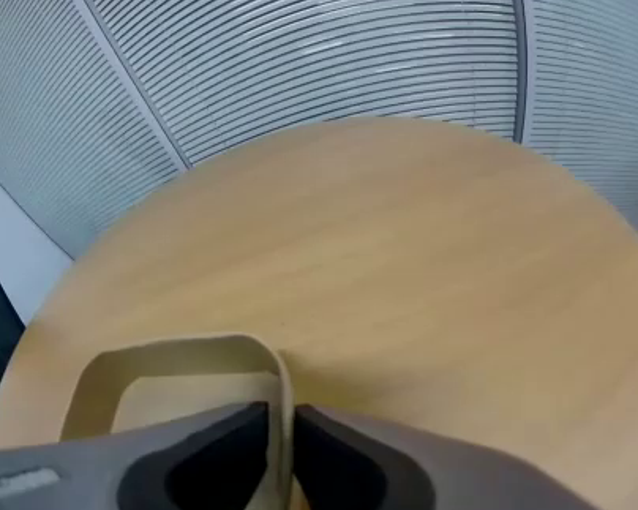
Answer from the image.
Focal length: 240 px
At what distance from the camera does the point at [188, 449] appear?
Along the camera's viewing axis, the point at [188, 449] is 2 inches out.

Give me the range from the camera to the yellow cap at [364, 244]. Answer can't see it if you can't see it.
can't see it

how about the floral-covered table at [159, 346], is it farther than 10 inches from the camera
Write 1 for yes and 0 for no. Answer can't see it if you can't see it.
can't see it

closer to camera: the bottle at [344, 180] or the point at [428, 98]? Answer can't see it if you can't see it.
can't see it

